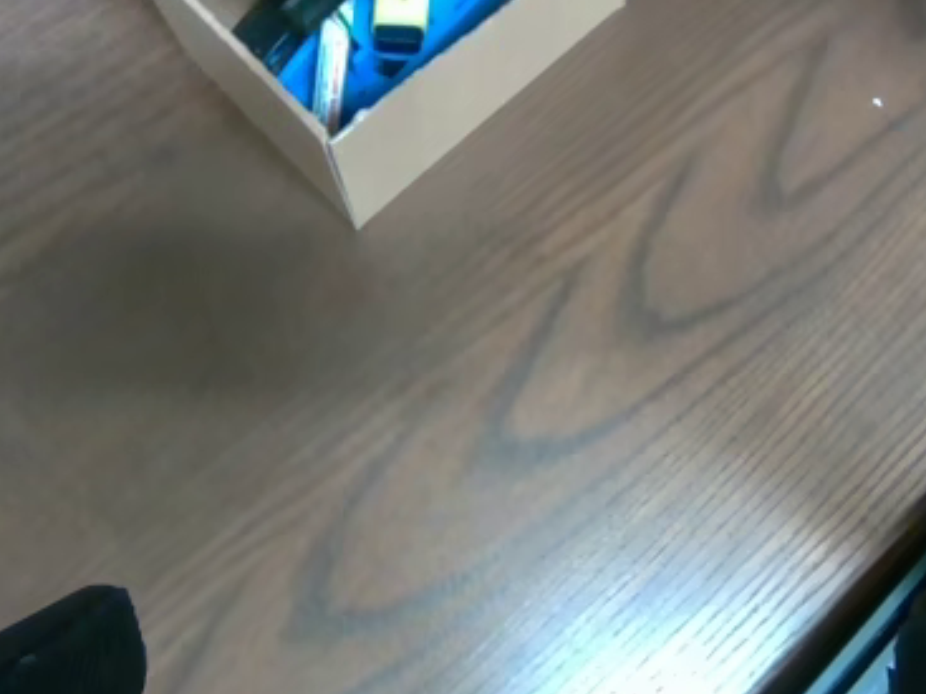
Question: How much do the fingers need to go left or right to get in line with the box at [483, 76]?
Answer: 0.012 metres left

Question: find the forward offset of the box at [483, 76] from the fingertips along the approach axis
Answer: 0.313 metres

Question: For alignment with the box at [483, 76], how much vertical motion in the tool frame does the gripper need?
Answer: 0.018 metres up

